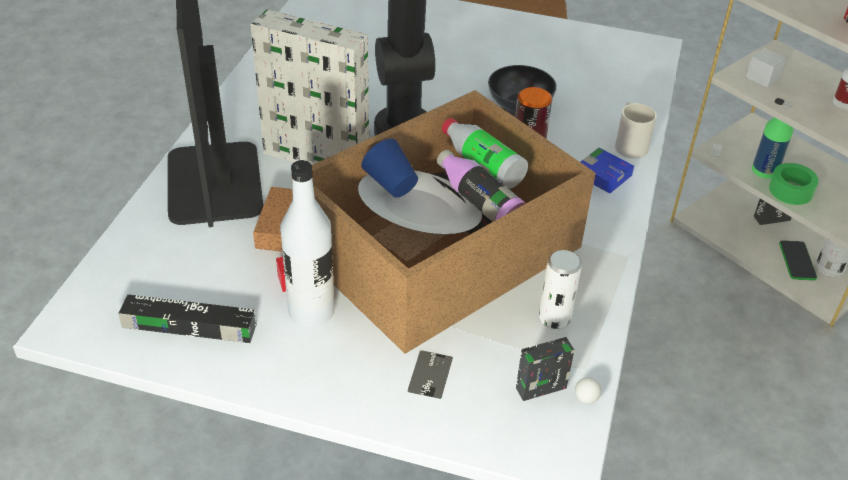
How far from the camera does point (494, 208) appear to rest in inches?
62.98

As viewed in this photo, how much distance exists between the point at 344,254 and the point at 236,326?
7.99 inches

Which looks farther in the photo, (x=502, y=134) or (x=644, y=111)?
(x=644, y=111)

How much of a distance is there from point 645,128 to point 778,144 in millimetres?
766

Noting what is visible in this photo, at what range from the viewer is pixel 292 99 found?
1.790 m

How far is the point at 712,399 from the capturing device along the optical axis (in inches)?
92.55

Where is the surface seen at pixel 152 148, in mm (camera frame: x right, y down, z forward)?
(-824, -278, 2988)

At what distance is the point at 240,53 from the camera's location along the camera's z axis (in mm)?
3385

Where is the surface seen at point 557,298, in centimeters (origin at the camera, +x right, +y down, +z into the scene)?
(21.0, 9.2, 154.7)

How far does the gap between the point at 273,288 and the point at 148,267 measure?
0.221 meters

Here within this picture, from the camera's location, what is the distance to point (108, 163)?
2929 mm

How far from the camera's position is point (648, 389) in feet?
7.766

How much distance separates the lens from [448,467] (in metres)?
1.418

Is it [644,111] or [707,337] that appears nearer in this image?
[644,111]

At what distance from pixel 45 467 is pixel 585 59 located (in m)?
1.492

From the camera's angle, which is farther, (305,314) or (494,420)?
(305,314)

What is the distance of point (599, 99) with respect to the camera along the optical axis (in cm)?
208.0
